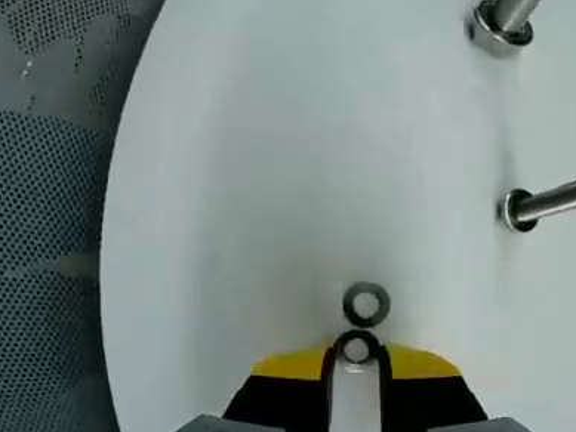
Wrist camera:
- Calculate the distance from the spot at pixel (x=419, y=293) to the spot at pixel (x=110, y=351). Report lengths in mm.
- 156 millimetres.
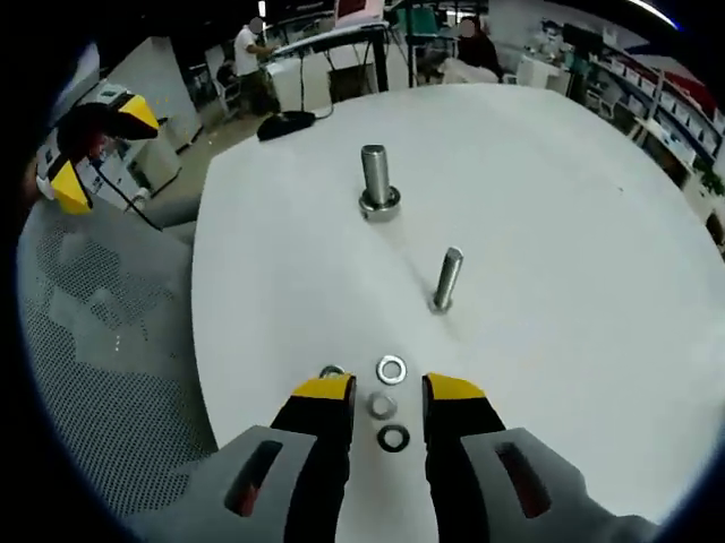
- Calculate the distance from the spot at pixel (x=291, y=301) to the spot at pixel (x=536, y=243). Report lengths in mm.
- 210 millimetres.
